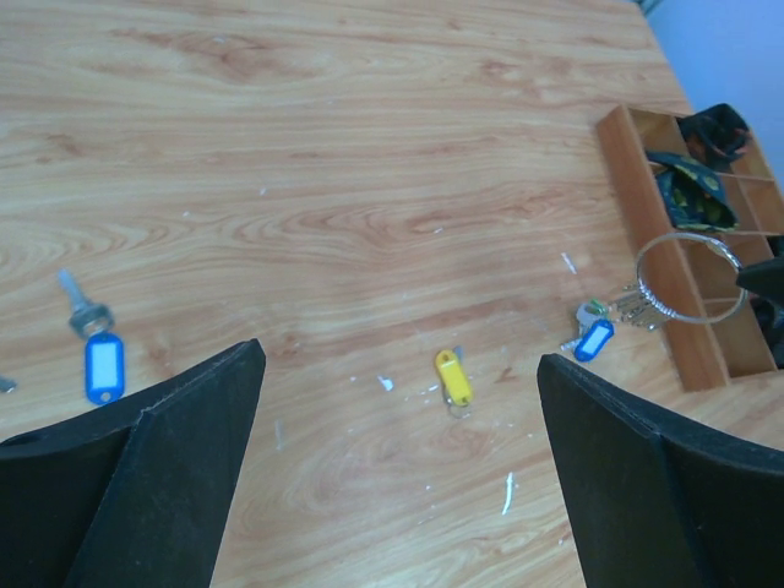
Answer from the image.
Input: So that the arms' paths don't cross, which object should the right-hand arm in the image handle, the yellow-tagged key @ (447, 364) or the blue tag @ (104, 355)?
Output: the yellow-tagged key
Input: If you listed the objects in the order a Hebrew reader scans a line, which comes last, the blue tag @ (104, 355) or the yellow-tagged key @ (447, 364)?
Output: the blue tag
